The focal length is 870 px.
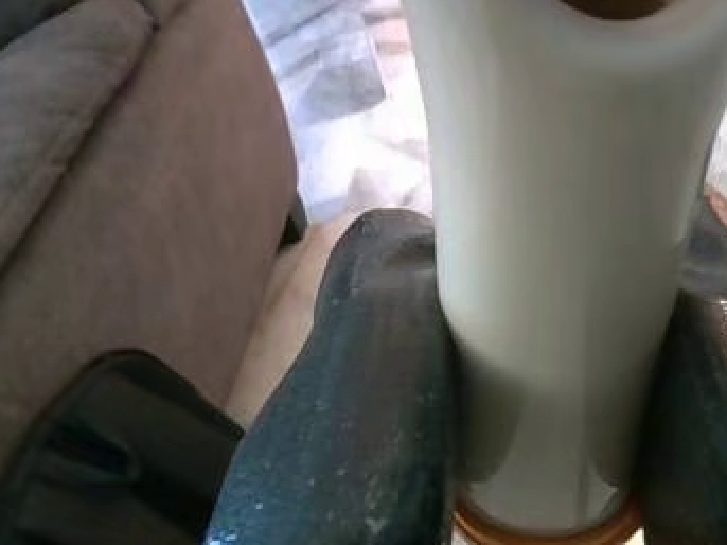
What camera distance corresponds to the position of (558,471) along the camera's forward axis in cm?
8.2

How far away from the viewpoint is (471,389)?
77 millimetres

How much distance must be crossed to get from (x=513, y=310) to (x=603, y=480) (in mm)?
25

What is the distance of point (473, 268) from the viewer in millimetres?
68

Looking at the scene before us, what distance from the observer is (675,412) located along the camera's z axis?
6.6 centimetres

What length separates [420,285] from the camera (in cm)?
7.5

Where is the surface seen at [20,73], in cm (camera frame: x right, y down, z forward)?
(-34.4, -20.3, 90.9)

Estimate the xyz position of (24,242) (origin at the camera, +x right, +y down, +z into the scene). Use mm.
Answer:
(-307, -29, 836)

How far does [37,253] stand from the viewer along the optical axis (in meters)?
0.843

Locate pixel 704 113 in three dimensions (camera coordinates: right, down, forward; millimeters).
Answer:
(25, -12, 61)

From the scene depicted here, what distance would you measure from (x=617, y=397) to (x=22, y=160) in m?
0.860

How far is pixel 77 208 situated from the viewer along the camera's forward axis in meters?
0.883

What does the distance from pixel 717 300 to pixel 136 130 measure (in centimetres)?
95.5

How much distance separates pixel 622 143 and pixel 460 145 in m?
0.012

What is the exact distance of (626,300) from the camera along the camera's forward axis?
6.7cm

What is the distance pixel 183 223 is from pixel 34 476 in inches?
14.17

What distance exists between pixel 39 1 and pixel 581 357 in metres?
1.032

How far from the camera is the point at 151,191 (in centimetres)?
97.2
